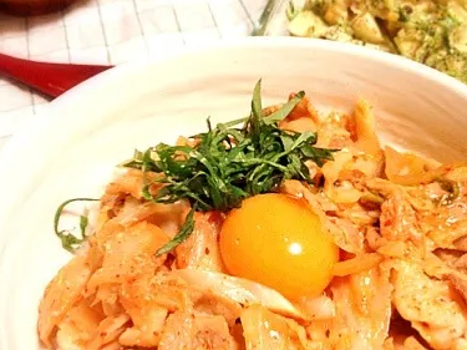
Depth estimate for the green herb garnish near <229, 163>, please. (Unit: m) Answer: 0.358 m
Okay, how far behind the raw egg yolk near <279, 245> does the avocado egg salad near <426, 16> sit, in m? Answer: 0.138 m
Kindly provide the distance between the avocado egg salad near <426, 16> and the raw egg yolk near <279, 245>. (Unit: m) Answer: 0.176 m
depth of the spot at pixel <216, 222>
(Unit: m) Answer: 0.355 m
How far off is the spot at pixel <456, 16> from whoever took this picture, in m? Answer: 0.478 m
Estimate the camera's range to the spot at pixel <356, 142>. (Unit: m) Answer: 0.383 m
What's the distance from my viewpoint to the spot at pixel <401, 15>, in m? Answer: 0.479 m
